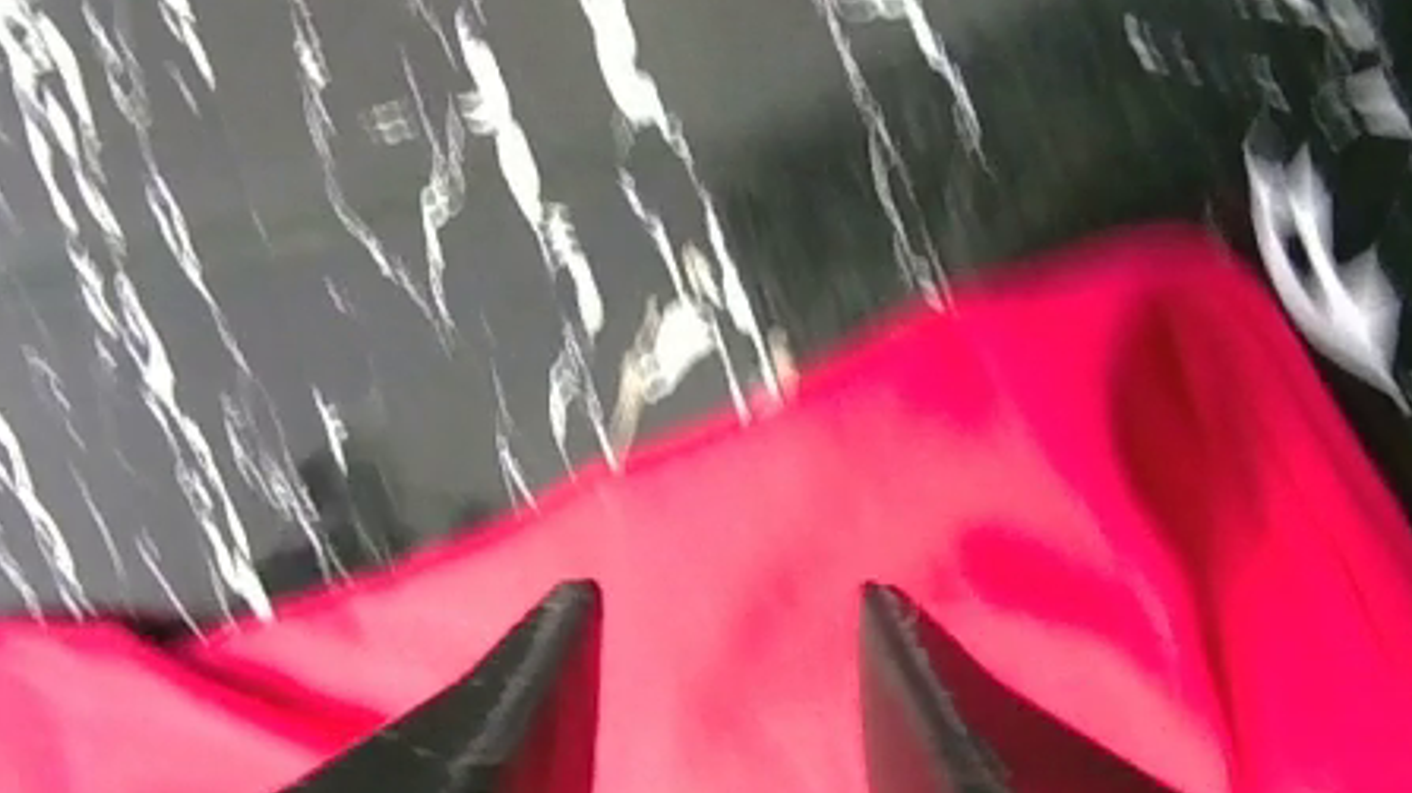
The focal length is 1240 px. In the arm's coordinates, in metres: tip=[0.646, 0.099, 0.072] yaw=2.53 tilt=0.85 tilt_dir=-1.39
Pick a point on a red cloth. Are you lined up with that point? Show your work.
Red cloth: at (1100, 466)
Going straight down, the gripper lands at: (940, 491)
Offset right in the image ≈ 0.028 m
Offset up in the image ≈ 0.011 m
Image right, in the arm's axes = (cos(yaw), sin(yaw)) = (cos(2.53), sin(2.53)) = (-0.819, 0.574)
Image up, in the arm's axes = (-sin(yaw), cos(yaw)) = (-0.574, -0.819)
Move = offset right × image right + offset up × image up = 0.028 × (-0.819, 0.574) + 0.011 × (-0.574, -0.819) = (-0.029, 0.007) m
Target = tip + move = (0.646, 0.099) + (-0.029, 0.007) = (0.617, 0.106) m
Length of the move = √((-0.029)² + 0.007²) = 0.030 m
Lined up (within 0.02 m)? 0.030 ≥ 0.02, so no
